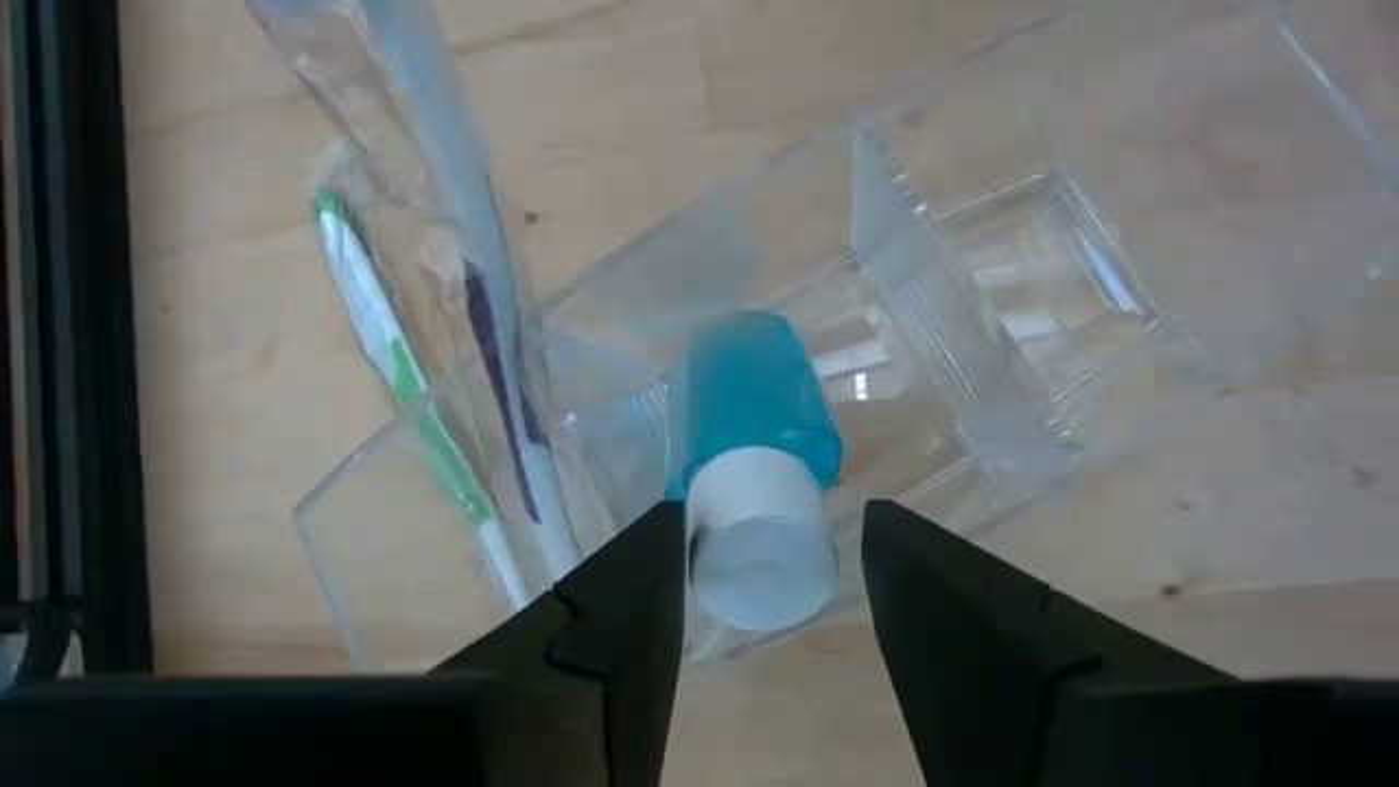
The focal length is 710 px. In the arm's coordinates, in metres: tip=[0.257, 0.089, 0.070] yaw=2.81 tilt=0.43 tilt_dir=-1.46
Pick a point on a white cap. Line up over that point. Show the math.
White cap: pixel (766, 549)
Going straight down, the gripper lands at: (770, 524)
Error right in the image ≈ 0.001 m
Error up in the image ≈ -0.002 m
Image right, in the arm's axes = (cos(yaw), sin(yaw)) = (cos(2.81), sin(2.81)) = (-0.946, 0.326)
Image up, in the arm's axes = (-sin(yaw), cos(yaw)) = (-0.326, -0.946)
Move = error right × image right + error up × image up = 0.001 × (-0.946, 0.326) + (-0.002) × (-0.326, -0.946) = (0.000, 0.002) m
Goal = tip + move = (0.257, 0.089) + (0.000, 0.002) = (0.257, 0.091) m
Distance to move = √(0.000² + 0.002²) = 0.002 m
Lined up before the move (within 0.02 m)? 0.002 < 0.02, so yes
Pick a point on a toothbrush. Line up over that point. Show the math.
Toothbrush: pixel (377, 324)
Going straight down, the gripper lands at: (770, 524)
Error right in the image ≈ -0.138 m
Error up in the image ≈ 0.048 m
Image right, in the arm's axes = (cos(yaw), sin(yaw)) = (cos(2.81), sin(2.81)) = (-0.946, 0.326)
Image up, in the arm's axes = (-sin(yaw), cos(yaw)) = (-0.326, -0.946)
Move = error right × image right + error up × image up = -0.138 × (-0.946, 0.326) + 0.048 × (-0.326, -0.946) = (0.115, -0.090) m
Goal = tip + move = (0.257, 0.089) + (0.115, -0.090) = (0.372, -0.001) m
Distance to move = √(0.115² + (-0.090)²) = 0.146 m
Lined up before the move (within 0.02 m)? 0.146 ≥ 0.02, so no
